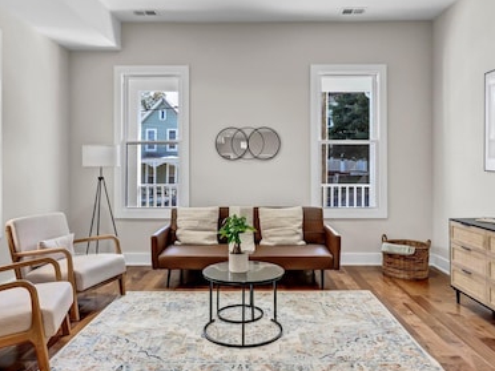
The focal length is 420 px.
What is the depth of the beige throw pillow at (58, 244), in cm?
390.5
